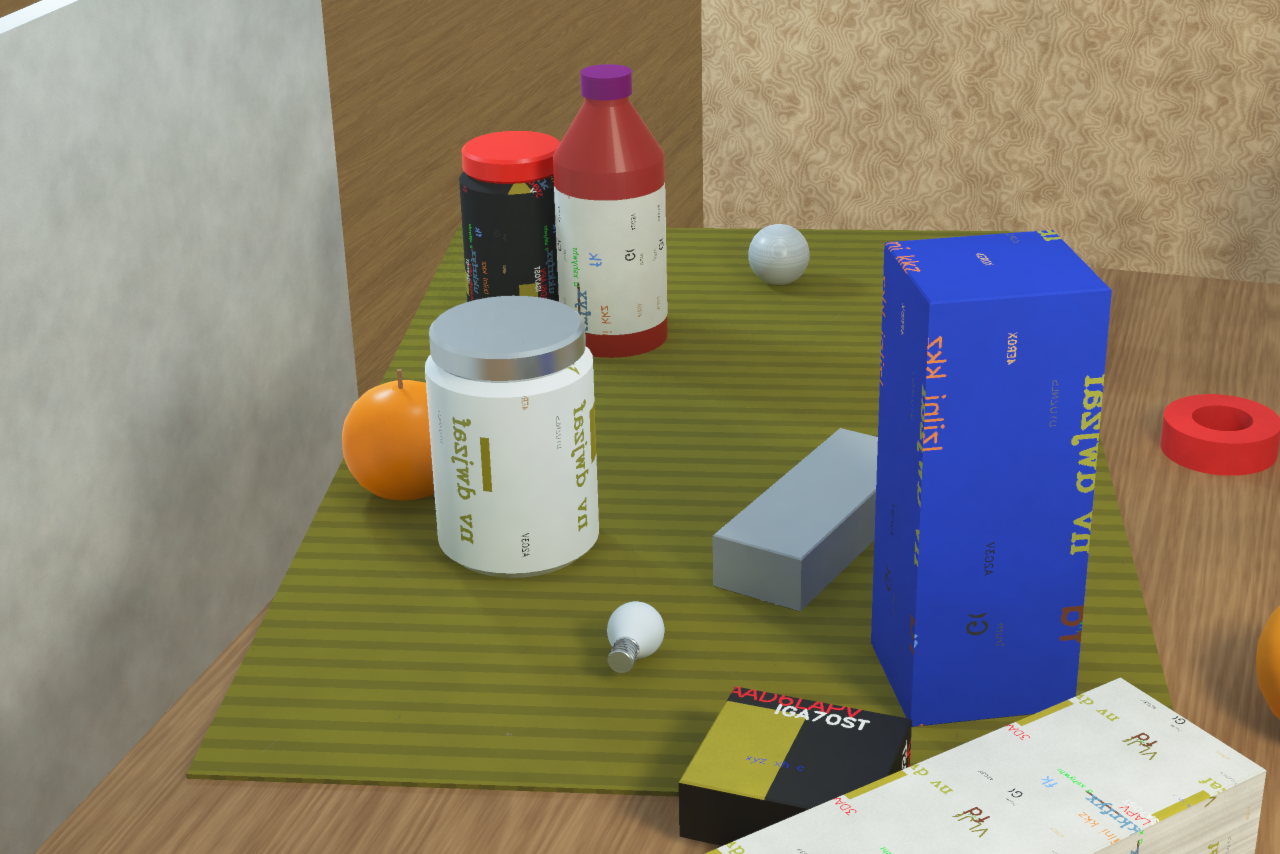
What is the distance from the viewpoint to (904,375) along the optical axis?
79.7 cm

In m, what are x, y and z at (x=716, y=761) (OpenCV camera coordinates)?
(0.030, 0.131, 0.771)

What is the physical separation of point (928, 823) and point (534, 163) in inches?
24.35

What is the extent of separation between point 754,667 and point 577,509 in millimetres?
127

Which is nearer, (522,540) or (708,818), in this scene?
(708,818)

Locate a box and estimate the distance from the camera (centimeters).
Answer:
(985,472), 78.7 centimeters

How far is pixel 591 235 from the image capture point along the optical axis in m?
1.159

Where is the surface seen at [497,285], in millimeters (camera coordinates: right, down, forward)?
(-88, -87, 1214)

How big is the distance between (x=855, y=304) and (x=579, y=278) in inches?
7.59

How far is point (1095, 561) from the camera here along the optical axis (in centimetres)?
95.8

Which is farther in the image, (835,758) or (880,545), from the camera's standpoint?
(880,545)

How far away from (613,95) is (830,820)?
57.9 centimetres

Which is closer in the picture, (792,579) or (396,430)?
(792,579)

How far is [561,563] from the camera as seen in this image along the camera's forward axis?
0.955 metres

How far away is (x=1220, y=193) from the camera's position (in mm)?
1516

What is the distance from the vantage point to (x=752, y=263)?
4.194ft

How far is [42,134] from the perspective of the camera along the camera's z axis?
1.113 metres

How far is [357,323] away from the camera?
3.293 m
